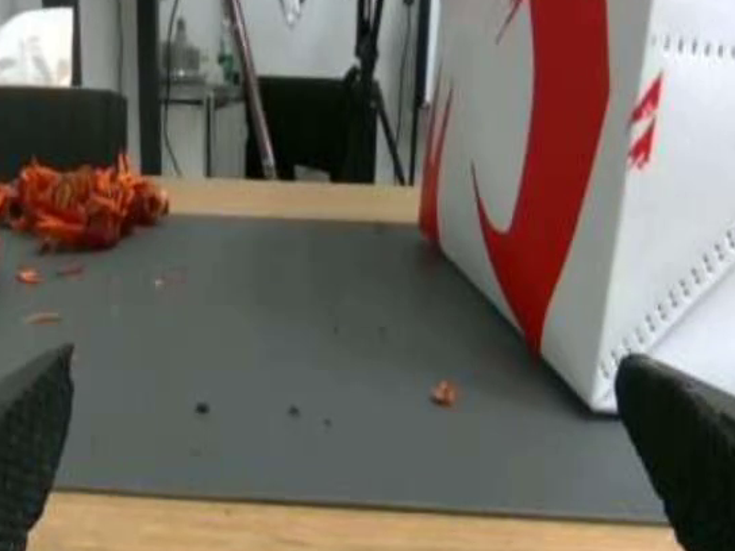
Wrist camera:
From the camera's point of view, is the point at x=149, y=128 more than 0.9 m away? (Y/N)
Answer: Y.
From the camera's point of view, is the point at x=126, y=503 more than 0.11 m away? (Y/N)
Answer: Y.
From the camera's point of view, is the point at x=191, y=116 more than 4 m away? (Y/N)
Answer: N.
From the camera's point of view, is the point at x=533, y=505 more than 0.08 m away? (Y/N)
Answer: Y.
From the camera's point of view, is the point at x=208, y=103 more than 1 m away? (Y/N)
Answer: Y.
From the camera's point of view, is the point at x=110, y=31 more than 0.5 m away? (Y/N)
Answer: Y.
